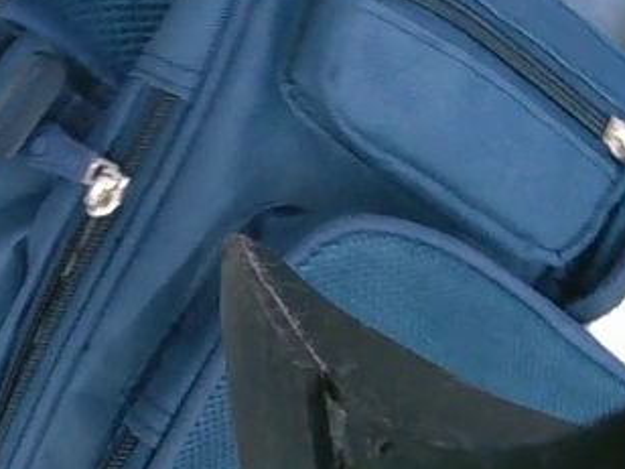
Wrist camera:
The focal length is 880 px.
The surface at (260, 157) has a depth from the camera of 23 cm.
The surface at (354, 348) has a depth from the camera of 10 cm.
The surface at (254, 49) has a depth from the camera of 22 cm.
The surface at (23, 376) has a depth from the camera of 22 cm.
The surface at (169, 37) has a depth from the camera of 22 cm.
The surface at (295, 191) has a depth from the camera of 24 cm.
The surface at (514, 291) sits 26 cm from the camera.
